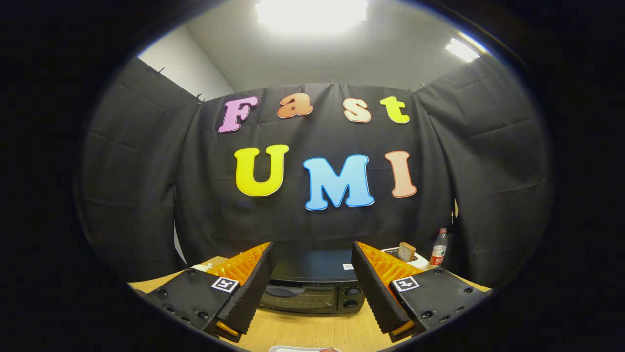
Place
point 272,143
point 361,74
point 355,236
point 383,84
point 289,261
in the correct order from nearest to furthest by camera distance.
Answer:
point 289,261
point 355,236
point 272,143
point 383,84
point 361,74

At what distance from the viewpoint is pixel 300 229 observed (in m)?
0.764

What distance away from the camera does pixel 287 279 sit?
0.982 feet

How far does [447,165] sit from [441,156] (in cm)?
7.9

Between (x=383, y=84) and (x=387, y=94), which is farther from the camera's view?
(x=383, y=84)

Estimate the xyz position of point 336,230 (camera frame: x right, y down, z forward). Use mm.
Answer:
(99, 269, 756)

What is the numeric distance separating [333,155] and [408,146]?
0.485 metres

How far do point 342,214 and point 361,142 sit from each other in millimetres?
479

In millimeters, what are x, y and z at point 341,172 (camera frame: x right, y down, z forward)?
(130, -60, 822)

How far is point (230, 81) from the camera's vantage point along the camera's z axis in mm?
2075

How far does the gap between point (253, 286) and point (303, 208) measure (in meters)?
0.720

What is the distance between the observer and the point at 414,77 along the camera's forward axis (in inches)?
60.36

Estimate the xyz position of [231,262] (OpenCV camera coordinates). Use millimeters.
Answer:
(-64, 69, 93)

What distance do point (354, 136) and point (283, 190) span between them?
53.5cm

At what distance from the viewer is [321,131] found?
90.0cm

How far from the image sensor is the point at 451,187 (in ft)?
2.280

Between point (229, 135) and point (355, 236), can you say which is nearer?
point (355, 236)

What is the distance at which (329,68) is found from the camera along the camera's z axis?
70.63 inches

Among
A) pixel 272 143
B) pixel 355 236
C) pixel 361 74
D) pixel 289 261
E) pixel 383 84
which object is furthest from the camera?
pixel 361 74

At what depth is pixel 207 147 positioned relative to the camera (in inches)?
35.66

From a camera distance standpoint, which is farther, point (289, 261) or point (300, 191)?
point (300, 191)

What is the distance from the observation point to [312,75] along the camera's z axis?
193.5 centimetres

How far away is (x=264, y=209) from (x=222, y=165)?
1.373 feet
